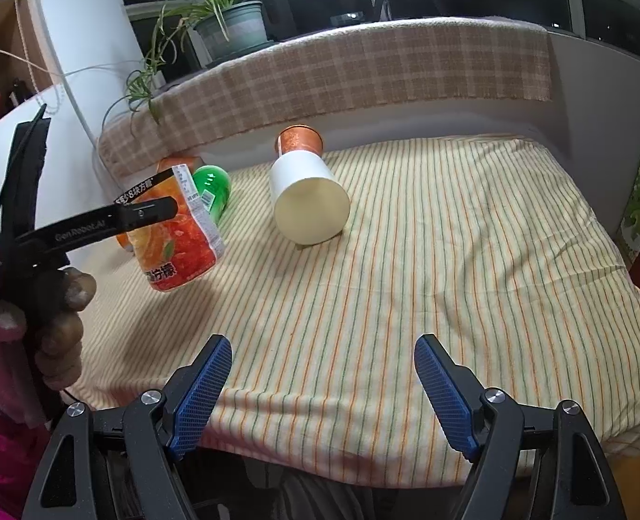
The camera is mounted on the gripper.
When the point at <413, 429> and the point at <202, 140> are compared by distance to the camera, the closer is the point at <413, 429>.
From the lens, the point at <158, 298> is about 309 millimeters away.
In this image, the point at <324, 342> is behind the point at <325, 459> by roughly 59 millimeters.
